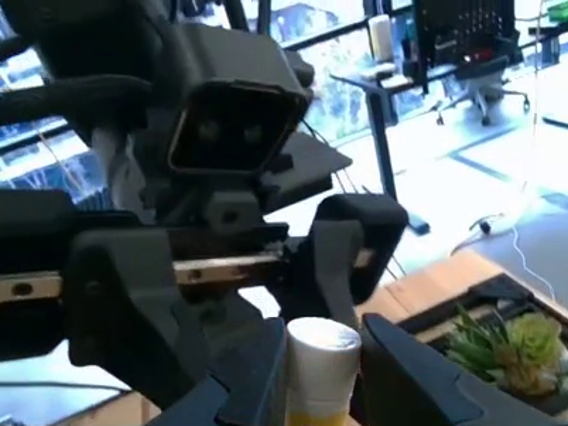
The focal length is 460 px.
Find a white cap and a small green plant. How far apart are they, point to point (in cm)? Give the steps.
White cap: at (325, 341), depth ≈ 10.1 cm
Small green plant: at (515, 353), depth ≈ 44.7 cm
Gap across the image ≈ 23.2 cm
Depth gap = 44.7 − 10.1 = 34.6 cm
Straight-line distance = √(gap across the image² + depth gap²) = √(23.2² + 34.6²) = 41.7 cm
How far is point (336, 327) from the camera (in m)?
0.109
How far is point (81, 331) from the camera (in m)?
0.146
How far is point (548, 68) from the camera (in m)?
3.544
